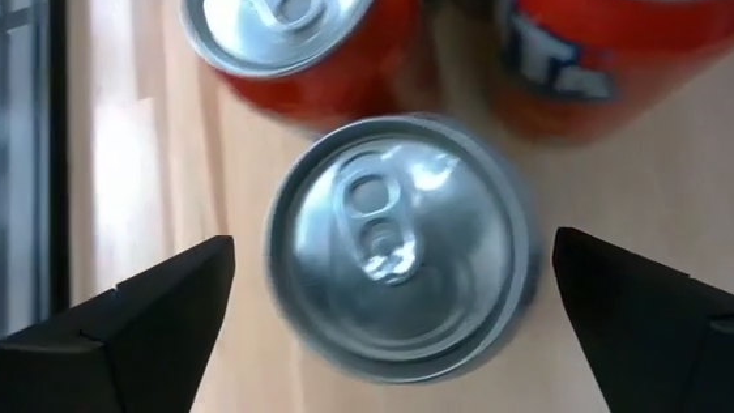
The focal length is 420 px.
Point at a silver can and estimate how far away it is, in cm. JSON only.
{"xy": [402, 242], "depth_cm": 8.9}
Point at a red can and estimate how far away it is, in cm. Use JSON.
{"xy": [621, 15], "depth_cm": 8.4}
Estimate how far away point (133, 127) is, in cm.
32.3
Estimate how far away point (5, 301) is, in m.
0.330
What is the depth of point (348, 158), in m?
0.096
